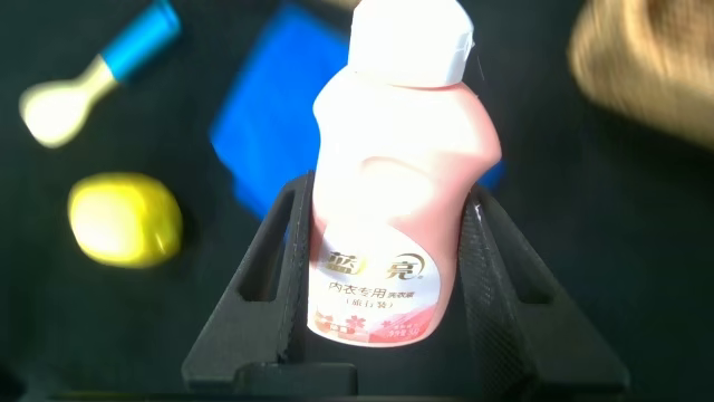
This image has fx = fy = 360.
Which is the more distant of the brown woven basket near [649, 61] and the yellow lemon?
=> the yellow lemon
